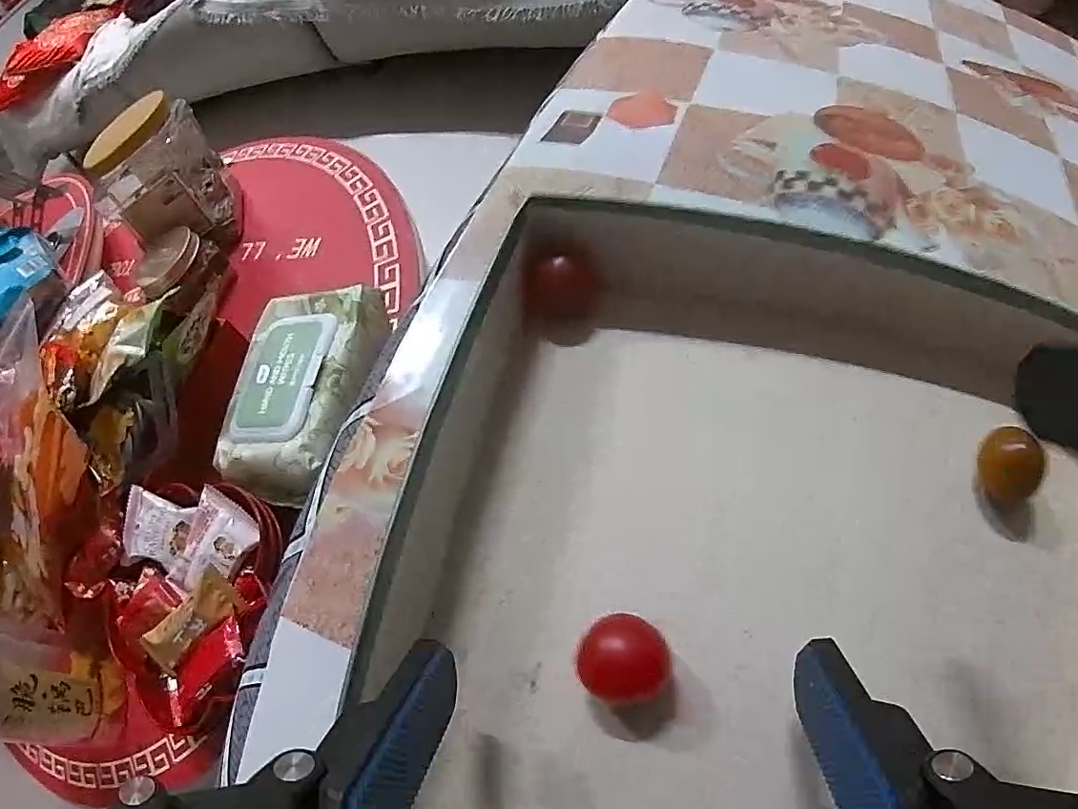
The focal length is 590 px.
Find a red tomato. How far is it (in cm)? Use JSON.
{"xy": [623, 660], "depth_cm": 12.5}
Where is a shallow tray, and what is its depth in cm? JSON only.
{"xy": [812, 242], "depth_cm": 15.3}
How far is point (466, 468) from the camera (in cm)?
15.9
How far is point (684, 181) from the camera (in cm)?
20.6
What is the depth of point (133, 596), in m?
0.296
